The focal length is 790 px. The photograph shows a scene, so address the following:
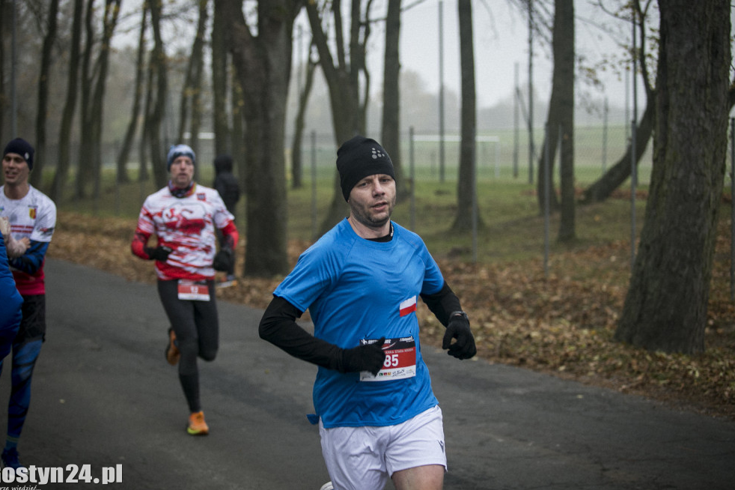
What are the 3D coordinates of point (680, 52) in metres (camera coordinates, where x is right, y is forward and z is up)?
(3.26, 8.25, 2.00)

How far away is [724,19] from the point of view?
26.7ft

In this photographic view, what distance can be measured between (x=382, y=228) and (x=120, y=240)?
21.3m

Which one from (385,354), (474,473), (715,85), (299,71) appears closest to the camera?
(385,354)

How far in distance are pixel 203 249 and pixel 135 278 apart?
9.95m

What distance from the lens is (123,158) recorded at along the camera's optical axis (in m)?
39.6

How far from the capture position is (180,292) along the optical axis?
21.1 ft

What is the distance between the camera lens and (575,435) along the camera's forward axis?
6286 mm

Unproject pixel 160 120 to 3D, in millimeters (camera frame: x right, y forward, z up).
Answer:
(-8547, 32630, 5146)

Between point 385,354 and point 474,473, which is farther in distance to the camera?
point 474,473

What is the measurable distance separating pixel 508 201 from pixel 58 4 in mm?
17582

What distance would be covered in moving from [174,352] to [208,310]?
0.66 m

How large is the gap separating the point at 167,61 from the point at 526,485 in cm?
2832

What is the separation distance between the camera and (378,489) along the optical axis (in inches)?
130

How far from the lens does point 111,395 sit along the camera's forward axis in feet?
24.6

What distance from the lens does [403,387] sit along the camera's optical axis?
11.1 ft

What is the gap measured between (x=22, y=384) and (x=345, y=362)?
3.28 meters

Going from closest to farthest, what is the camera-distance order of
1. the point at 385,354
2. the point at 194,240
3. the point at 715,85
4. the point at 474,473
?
the point at 385,354 < the point at 474,473 < the point at 194,240 < the point at 715,85

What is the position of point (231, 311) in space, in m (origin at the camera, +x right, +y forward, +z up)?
(-2.12, 12.33, -1.03)

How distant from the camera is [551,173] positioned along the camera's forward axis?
15675mm

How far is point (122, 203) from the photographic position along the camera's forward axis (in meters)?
34.3

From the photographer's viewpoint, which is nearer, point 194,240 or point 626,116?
point 194,240

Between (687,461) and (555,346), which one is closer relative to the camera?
(687,461)
